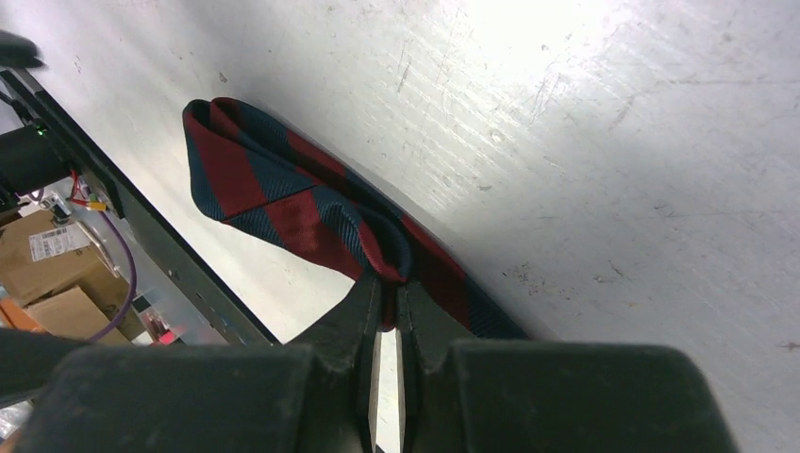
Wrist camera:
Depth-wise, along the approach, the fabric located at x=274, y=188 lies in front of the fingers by 20 mm.
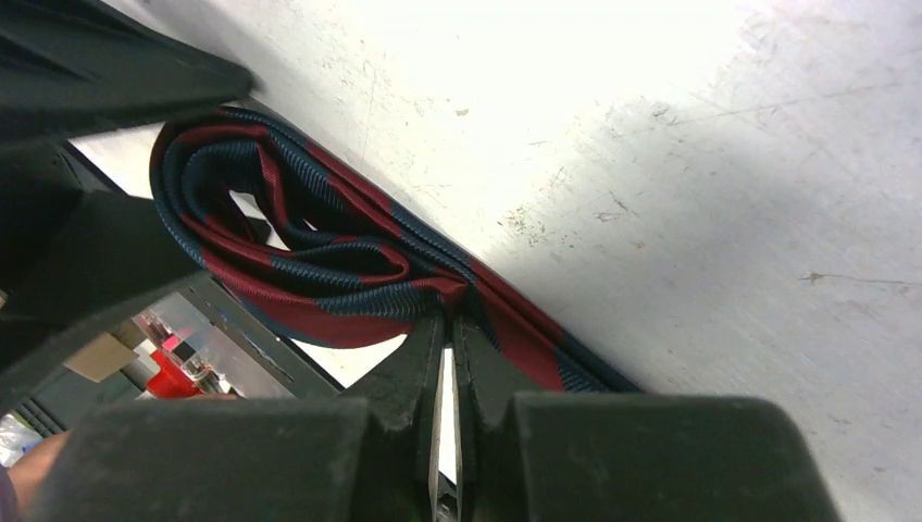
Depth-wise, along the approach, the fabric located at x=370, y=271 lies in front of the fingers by 7 mm.
